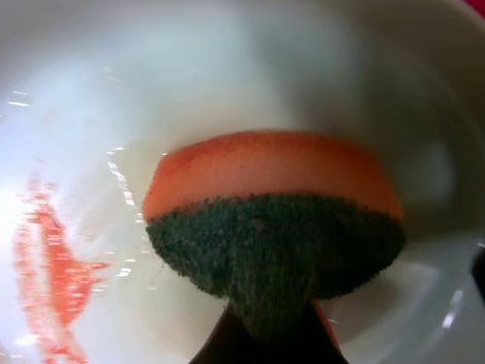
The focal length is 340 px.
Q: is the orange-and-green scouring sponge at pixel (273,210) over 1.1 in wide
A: yes
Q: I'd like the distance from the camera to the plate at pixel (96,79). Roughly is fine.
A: ~8 cm
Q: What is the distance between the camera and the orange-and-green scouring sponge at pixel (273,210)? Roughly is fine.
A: ~7 cm
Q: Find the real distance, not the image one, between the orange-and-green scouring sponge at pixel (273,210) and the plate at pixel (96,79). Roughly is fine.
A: ~5 cm
